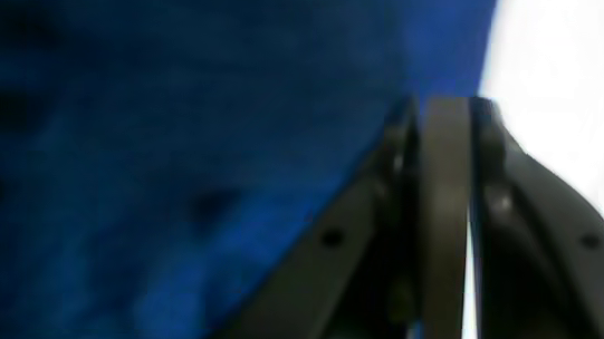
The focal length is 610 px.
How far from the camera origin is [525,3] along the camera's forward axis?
0.19 meters

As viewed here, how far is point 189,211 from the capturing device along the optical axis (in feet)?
0.63

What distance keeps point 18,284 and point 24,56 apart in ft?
0.21

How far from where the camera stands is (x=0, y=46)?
0.19 metres

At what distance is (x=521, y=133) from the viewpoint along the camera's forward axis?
19.9cm

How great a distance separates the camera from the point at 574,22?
19.0cm

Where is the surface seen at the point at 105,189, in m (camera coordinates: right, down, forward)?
(-0.053, 0.006, 0.193)

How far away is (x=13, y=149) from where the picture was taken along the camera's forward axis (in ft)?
0.63

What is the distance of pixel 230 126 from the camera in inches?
7.42

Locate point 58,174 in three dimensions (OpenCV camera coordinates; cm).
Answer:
(-6.5, 0.2, 19.3)

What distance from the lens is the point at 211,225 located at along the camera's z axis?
0.19m

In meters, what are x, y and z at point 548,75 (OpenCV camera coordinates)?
(0.082, -0.032, 0.195)

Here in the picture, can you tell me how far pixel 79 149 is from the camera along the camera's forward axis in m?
0.19
